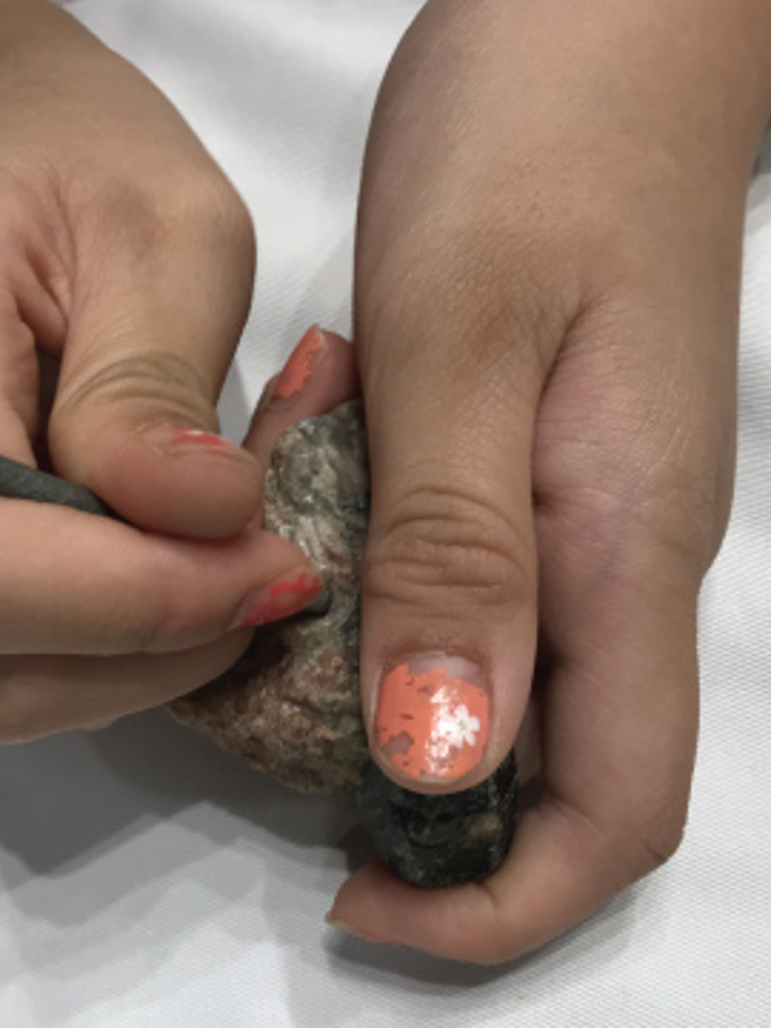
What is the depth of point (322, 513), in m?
0.19
